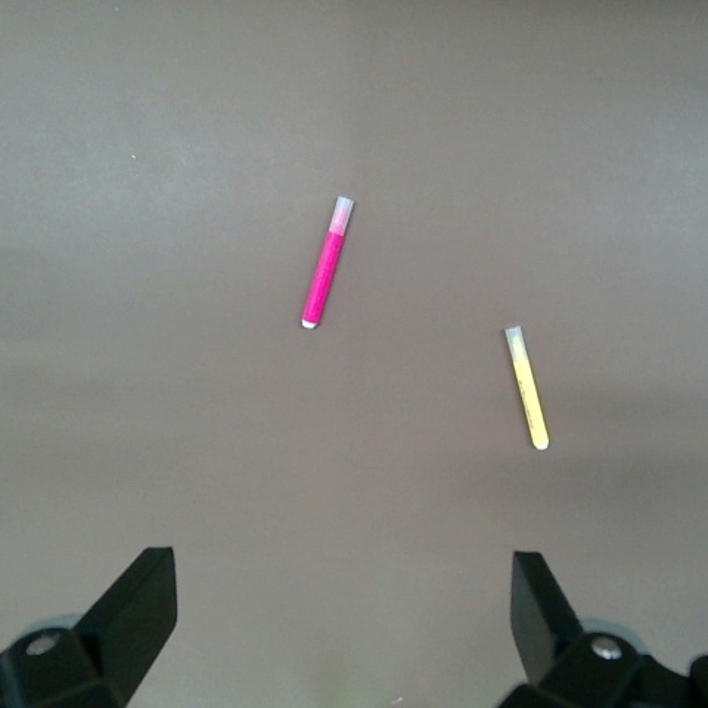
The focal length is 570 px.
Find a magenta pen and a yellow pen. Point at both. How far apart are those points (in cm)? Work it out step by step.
Magenta pen: at (326, 264), depth ≈ 57.0 cm
Yellow pen: at (527, 387), depth ≈ 59.2 cm
Offset in the image plane ≈ 24.0 cm
Depth offset = 59.2 - 57.0 = 2.2 cm
Straight-line distance = sqrt(offset in the image plane^2 + depth offset^2) = sqrt(24.0^2 + 2.2^2) = 24.1 cm
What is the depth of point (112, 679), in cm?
11.6
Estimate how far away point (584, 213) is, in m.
0.567
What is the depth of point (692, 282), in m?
0.577
